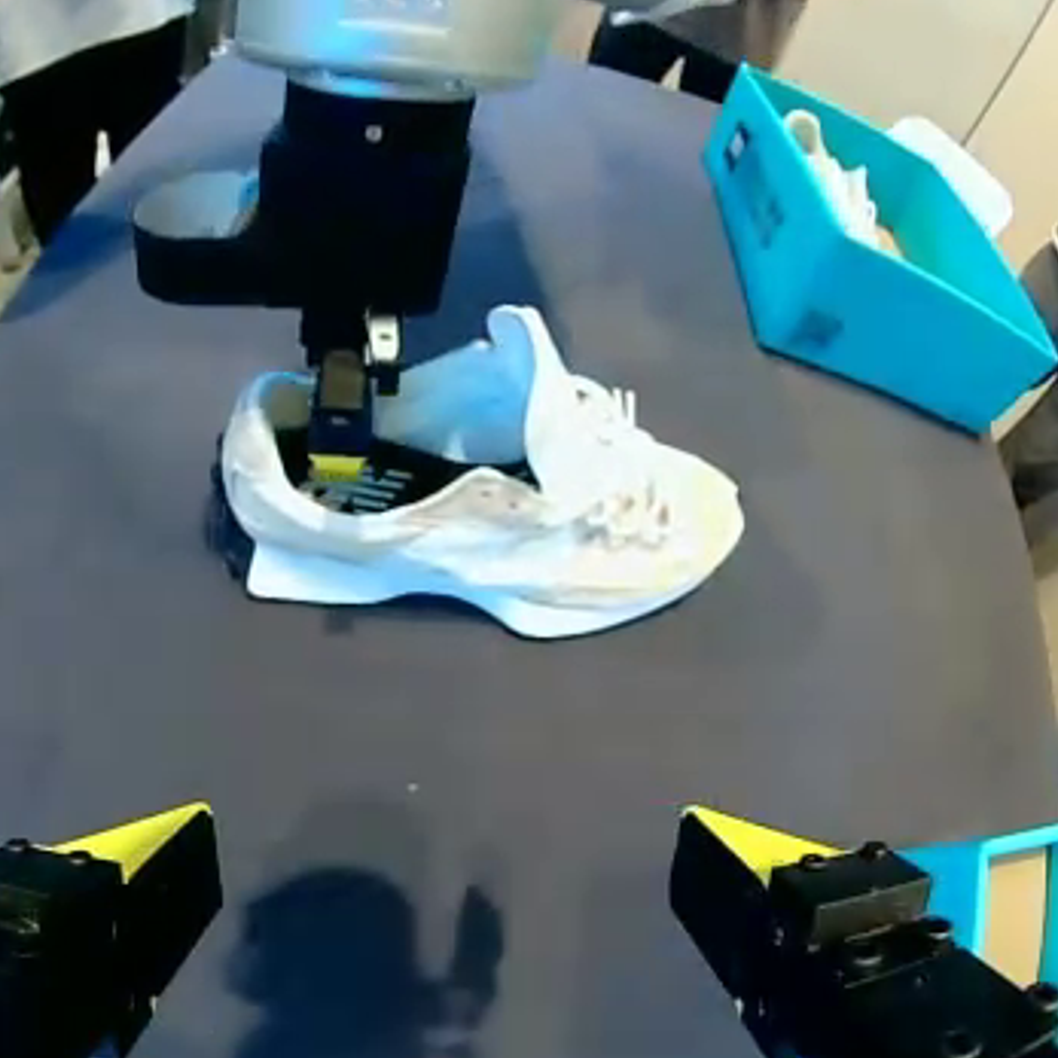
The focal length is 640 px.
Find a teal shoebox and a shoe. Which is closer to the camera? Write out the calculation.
Teal shoebox: at (937, 324), depth ≈ 39.3 cm
Shoe: at (516, 498), depth ≈ 27.0 cm
Compare the depths: 27.0 < 39.3
Answer: shoe
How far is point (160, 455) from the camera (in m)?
0.37
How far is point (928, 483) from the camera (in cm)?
45.4
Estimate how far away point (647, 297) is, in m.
0.48
